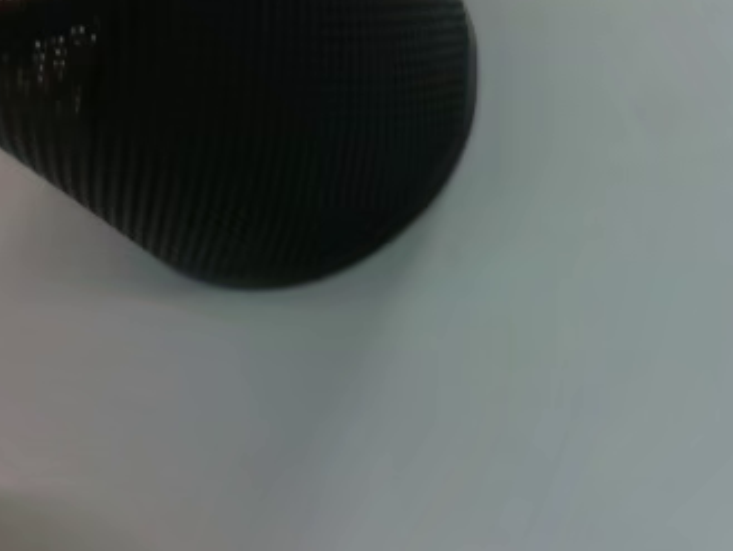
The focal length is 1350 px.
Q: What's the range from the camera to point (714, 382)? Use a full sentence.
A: Point (714, 382) appears at a camera distance of 22.2 cm.
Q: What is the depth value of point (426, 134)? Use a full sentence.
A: The estimated depth of point (426, 134) from the camera is 23.2 cm.
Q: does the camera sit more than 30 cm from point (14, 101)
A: No
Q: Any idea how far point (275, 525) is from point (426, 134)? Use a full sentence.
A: The straight-line distance between point (275, 525) and point (426, 134) is 7.3 cm.
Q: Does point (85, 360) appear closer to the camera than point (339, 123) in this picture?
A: No
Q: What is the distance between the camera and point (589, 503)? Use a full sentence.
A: Point (589, 503) has a depth from the camera of 22.2 cm.
